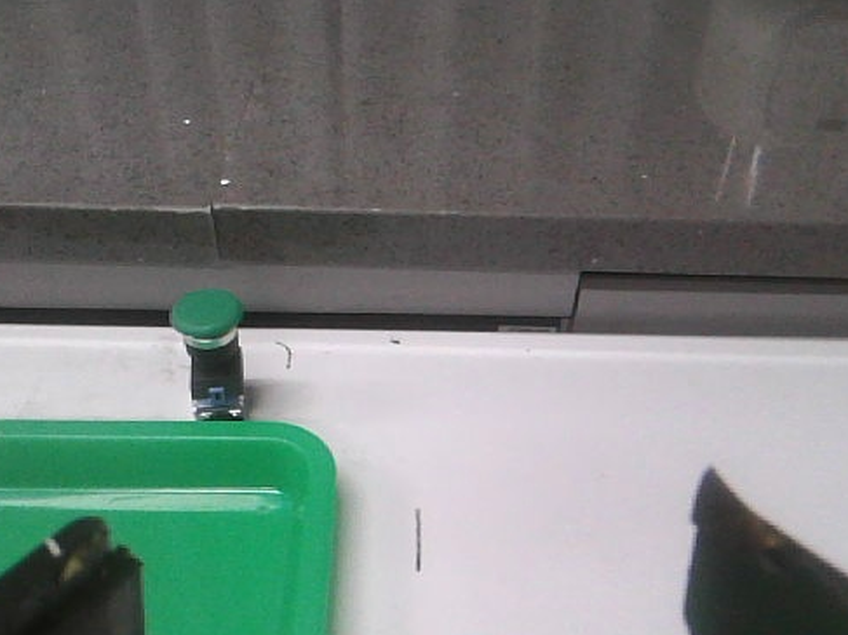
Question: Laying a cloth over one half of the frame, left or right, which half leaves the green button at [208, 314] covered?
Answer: left

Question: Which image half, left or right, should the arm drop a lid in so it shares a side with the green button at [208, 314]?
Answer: left

